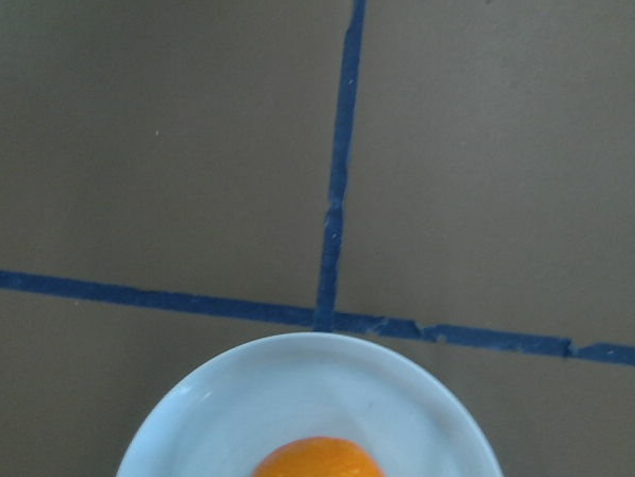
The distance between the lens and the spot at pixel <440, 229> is 26 centimeters.
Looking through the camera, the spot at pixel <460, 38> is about 28 centimeters away.
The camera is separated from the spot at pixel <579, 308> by 25 centimeters.
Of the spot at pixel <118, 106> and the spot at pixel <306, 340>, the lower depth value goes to the spot at pixel <306, 340>.
